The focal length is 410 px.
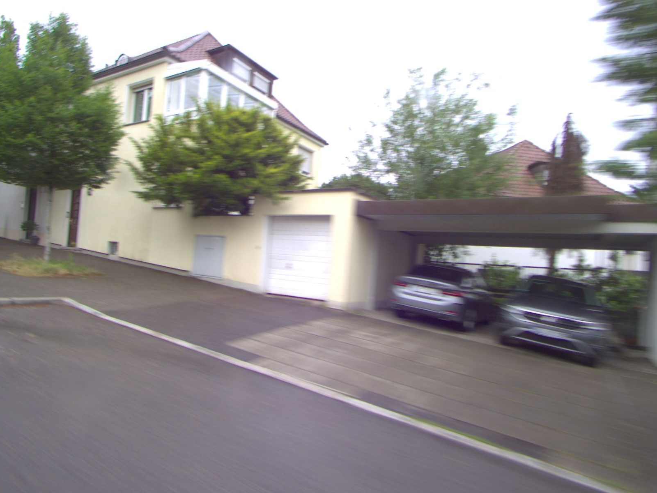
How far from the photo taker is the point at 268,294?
37.1 ft

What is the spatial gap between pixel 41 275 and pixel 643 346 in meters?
14.9

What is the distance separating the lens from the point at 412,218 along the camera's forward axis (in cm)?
995

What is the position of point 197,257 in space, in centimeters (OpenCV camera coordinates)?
(-407, 33, 1252)

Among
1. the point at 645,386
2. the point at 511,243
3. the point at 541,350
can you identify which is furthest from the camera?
the point at 511,243

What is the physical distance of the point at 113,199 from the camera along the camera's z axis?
593 inches

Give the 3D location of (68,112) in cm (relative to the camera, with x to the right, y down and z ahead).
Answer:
(-651, -321, 1009)

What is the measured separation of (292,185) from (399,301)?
5.41 metres

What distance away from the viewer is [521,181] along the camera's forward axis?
881 cm

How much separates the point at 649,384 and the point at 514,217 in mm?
3632

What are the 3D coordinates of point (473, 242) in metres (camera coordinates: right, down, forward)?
(4.43, -0.11, 12.50)

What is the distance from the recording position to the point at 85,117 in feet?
34.6

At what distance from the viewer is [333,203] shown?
10.1 m

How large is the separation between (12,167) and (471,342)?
11755 mm

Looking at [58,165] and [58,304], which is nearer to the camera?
[58,304]

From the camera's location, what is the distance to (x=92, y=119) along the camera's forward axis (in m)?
10.6

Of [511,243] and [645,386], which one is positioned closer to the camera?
[645,386]

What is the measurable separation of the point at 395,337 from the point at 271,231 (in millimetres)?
5257

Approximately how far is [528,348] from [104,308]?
8406 mm

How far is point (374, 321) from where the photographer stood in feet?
29.4

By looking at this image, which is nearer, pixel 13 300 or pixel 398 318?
pixel 13 300

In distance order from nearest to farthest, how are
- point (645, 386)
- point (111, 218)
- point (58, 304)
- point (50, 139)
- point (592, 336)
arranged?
point (645, 386) → point (592, 336) → point (58, 304) → point (50, 139) → point (111, 218)

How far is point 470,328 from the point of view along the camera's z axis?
934 centimetres
